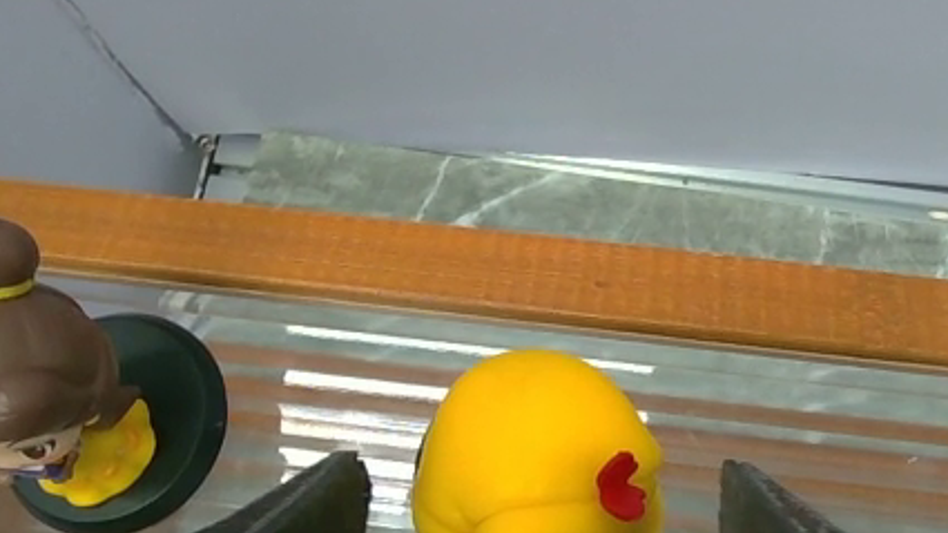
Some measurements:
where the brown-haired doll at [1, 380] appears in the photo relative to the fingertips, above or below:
Above
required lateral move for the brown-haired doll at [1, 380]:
Left
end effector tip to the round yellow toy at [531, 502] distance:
1.3 in
